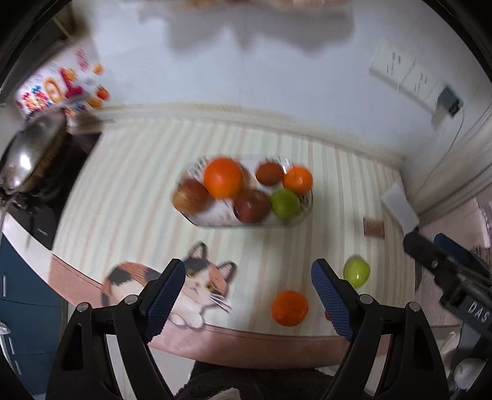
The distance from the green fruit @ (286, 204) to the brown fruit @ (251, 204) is 2.5 in.
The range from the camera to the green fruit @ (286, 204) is 13.1 in.
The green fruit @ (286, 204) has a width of 2.1 in.
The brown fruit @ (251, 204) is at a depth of 12.5 in.
